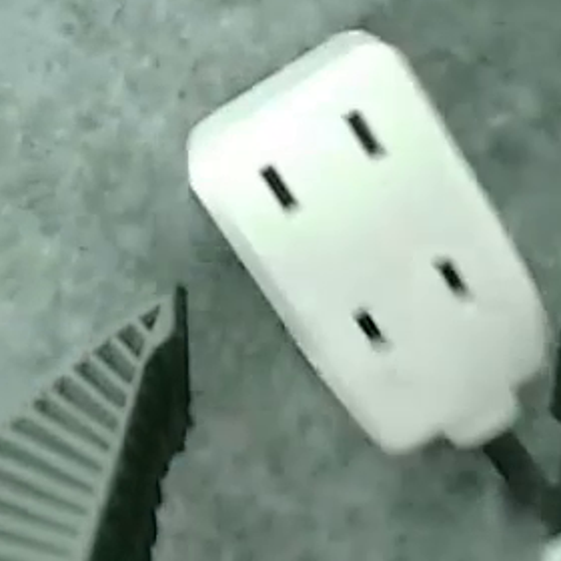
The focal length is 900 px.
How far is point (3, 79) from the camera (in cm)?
11.9
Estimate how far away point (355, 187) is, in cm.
10.9
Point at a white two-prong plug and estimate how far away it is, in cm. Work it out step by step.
Pixel: (339, 189)
Endpoints: (284, 319), (484, 193)
Apparent size = sqrt((484 - 284)**2 + (319 - 193)**2) = 236 px
Actual size ~ 2.9 cm
Depth = focal length * actual size / apparent size = 900 * 2.9 / 236 = 11.1 cm
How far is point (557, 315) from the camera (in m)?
0.142
